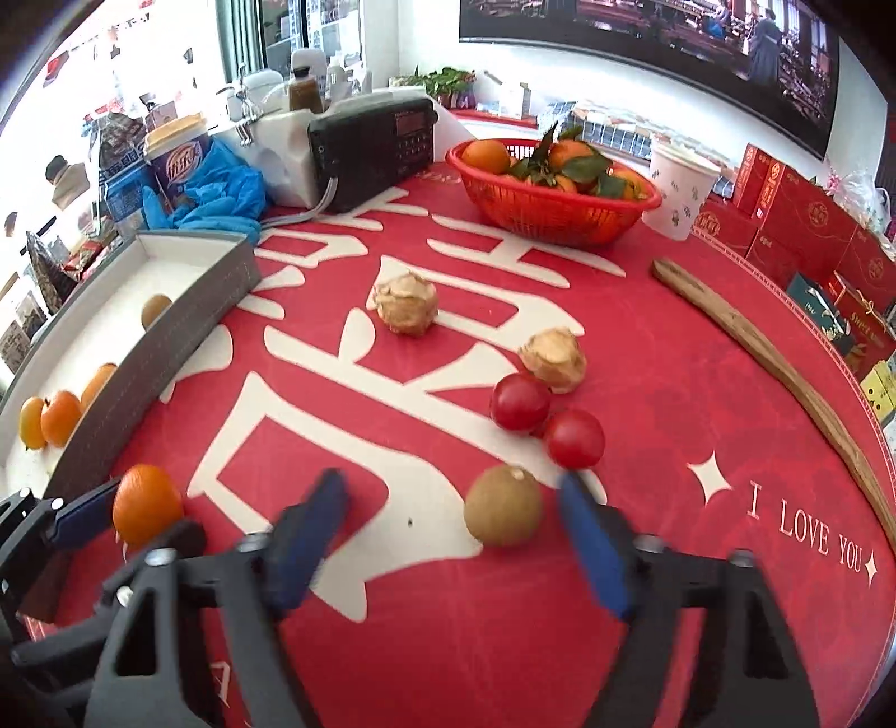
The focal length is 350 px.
* **the longan width estimate:** 2.5 cm
* **viewer distance to the longan:** 9.7 cm
